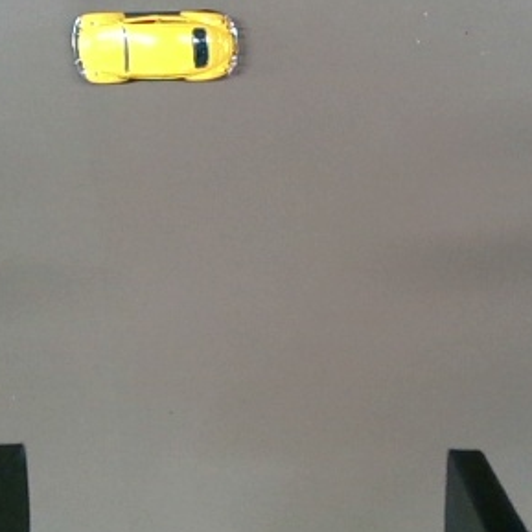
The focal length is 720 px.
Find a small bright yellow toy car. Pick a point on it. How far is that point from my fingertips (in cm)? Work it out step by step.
Where the fingertips would meet: pixel (243, 464), depth: about 16.4 cm
Small bright yellow toy car: pixel (120, 46), depth: about 47.2 cm
Forward = object depth - fingertip depth = 47.2 - 16.4 = 30.8 cm
Right of the fingertips: about -10.1 cm
Down from the fingertips: about -16.5 cm
Distance = sqrt(forward^2 + right^2 + down^2) = sqrt(30.8^2 + (-10.1)^2 + (-16.5)^2) = 36.4 cm
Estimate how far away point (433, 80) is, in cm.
50.2
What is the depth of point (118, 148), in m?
0.520
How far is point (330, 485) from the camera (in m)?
0.594
